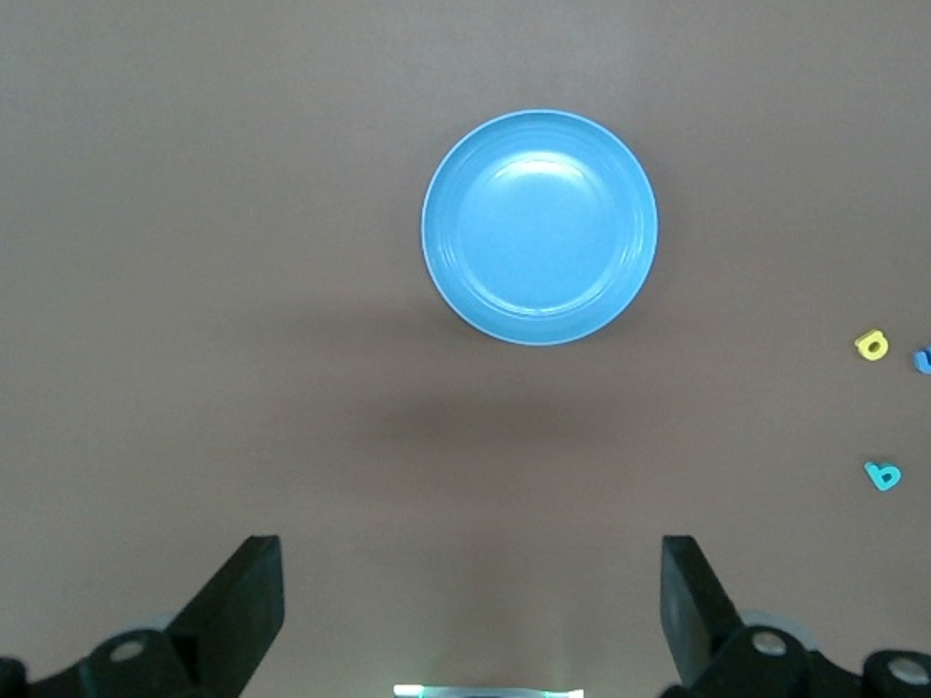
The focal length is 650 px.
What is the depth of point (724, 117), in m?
0.547
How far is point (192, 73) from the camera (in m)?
0.524
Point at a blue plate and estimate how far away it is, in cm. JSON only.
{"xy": [539, 226], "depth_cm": 55.5}
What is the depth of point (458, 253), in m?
0.553
